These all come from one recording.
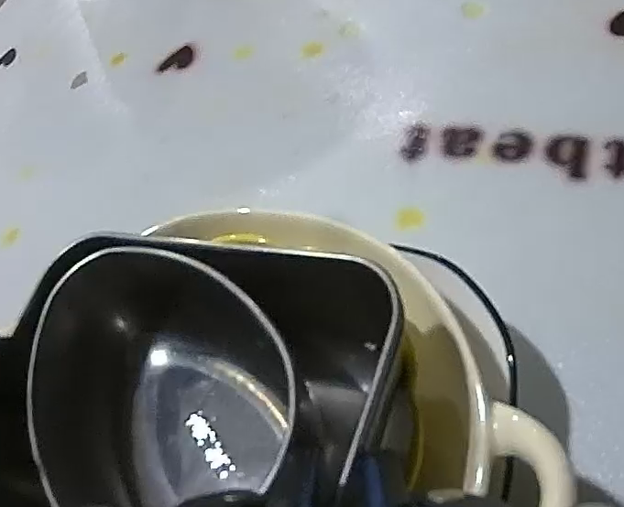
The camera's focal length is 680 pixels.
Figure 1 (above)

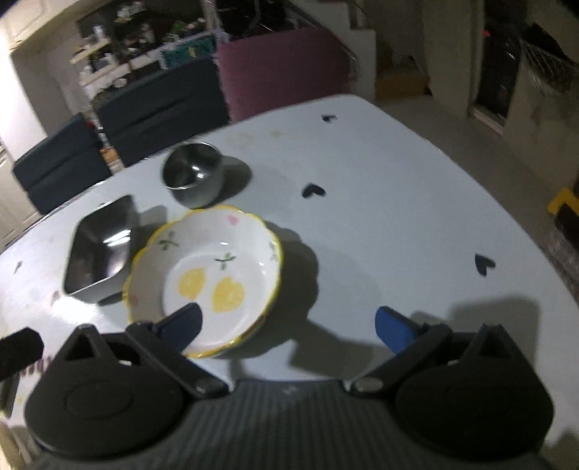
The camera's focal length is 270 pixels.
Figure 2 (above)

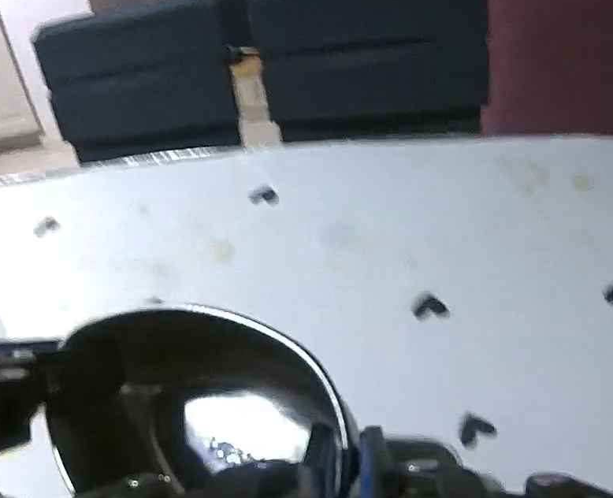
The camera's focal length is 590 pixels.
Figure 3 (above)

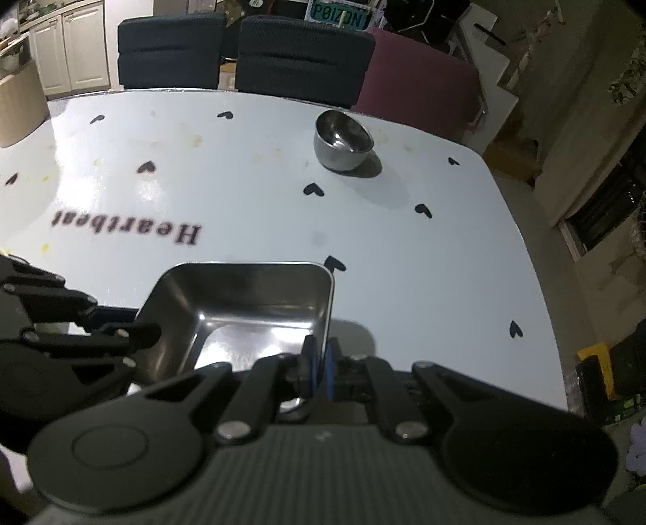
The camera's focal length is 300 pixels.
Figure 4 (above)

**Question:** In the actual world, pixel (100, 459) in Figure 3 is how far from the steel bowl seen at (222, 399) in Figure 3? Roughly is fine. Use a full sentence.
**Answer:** A straight line from pixel (100, 459) in Figure 3 to the steel bowl seen at (222, 399) in Figure 3 would be 5cm long.

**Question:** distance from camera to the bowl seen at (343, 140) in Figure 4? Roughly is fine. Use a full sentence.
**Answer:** Along the camera's viewing axis, the bowl seen at (343, 140) in Figure 4 is 45cm out.

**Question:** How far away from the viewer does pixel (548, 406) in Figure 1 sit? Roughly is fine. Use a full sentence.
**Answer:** Pixel (548, 406) in Figure 1 lies at roughly 24cm from the camera.

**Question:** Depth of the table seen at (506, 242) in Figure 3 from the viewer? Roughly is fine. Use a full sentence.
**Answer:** The camera depth at the table seen at (506, 242) in Figure 3 is 51cm.

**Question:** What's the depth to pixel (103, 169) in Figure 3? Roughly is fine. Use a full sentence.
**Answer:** Measured from the camera, pixel (103, 169) in Figure 3 is 71cm away.

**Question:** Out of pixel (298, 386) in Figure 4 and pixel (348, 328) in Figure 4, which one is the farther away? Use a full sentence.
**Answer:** Of the two, pixel (298, 386) in Figure 4 and pixel (348, 328) in Figure 4, the farther is pixel (348, 328) in Figure 4.

